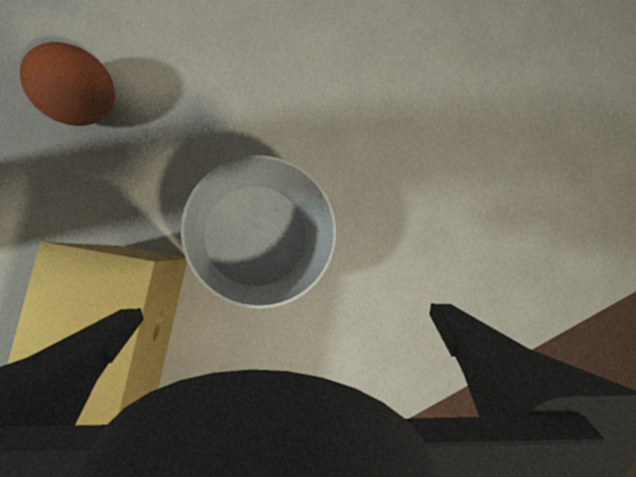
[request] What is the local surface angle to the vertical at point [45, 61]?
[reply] ~81 degrees
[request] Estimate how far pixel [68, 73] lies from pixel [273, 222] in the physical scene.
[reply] ~21.2cm
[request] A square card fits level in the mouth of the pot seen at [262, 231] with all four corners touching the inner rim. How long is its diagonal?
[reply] ~12.2cm
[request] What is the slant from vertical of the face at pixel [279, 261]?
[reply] ~90 degrees
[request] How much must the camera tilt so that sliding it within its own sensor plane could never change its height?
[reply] ~14 degrees
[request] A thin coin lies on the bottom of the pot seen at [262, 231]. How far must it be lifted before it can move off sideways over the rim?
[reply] ~8.4cm
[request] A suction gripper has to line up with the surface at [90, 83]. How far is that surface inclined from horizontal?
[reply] ~49 degrees
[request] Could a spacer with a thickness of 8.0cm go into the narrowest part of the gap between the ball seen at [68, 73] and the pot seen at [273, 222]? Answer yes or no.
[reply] yes
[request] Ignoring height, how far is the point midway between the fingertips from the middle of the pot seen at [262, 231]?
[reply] ~3.8cm
